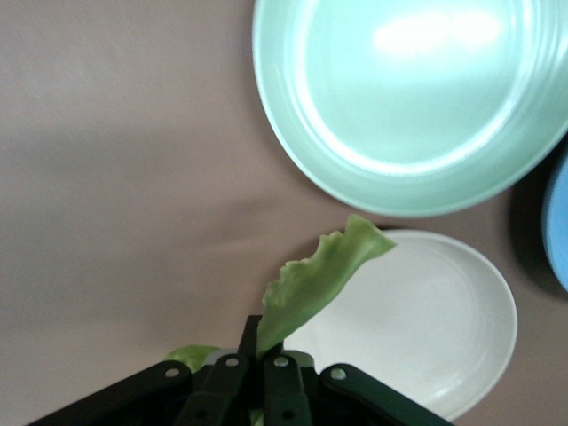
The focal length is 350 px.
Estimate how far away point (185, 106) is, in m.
0.225
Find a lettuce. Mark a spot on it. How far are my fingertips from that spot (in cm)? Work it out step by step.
Where the fingertips would meet: at (265, 346), depth ≈ 16.4 cm
Lettuce: at (311, 282), depth ≈ 13.3 cm
Ahead = object depth - fingertip depth = 13.3 - 16.4 = -3.1 cm
Right of the fingertips ≈ 2.0 cm
Down from the fingertips ≈ -3.7 cm
Distance = √(ahead² + right² + down²) = √((-3.1)² + 2.0² + (-3.7)²) = 5.2 cm
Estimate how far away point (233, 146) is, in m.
0.235
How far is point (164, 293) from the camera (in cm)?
27.4
